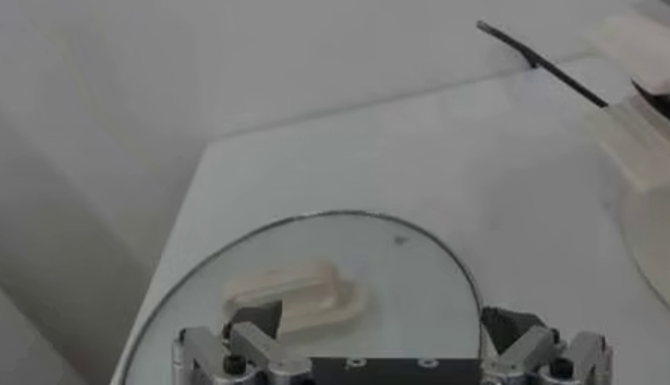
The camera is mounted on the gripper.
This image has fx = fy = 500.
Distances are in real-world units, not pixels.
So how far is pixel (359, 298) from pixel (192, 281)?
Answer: They're about 0.180 m apart.
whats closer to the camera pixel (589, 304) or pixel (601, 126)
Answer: Should be pixel (601, 126).
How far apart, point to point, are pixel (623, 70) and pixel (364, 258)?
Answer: My estimate is 0.255 m.
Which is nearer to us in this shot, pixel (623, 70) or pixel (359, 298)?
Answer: Pixel (623, 70) is closer to the camera.
